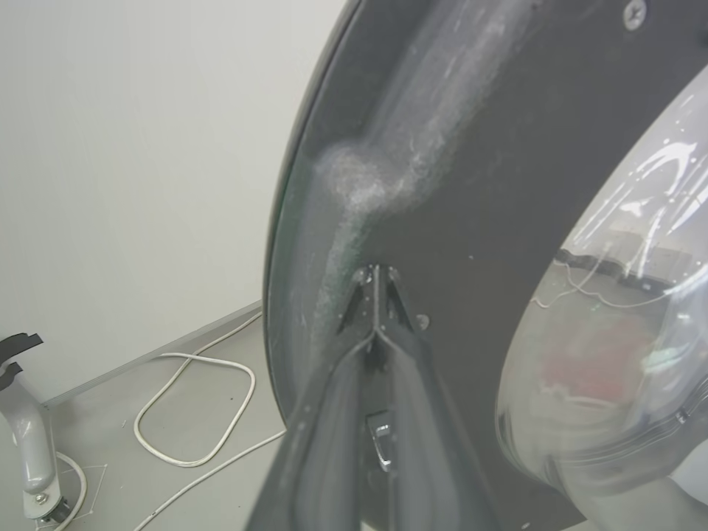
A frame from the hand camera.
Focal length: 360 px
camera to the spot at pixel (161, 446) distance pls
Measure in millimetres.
749 mm
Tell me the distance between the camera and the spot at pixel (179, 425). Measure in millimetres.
788 mm
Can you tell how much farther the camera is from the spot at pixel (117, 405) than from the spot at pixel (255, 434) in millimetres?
118 mm
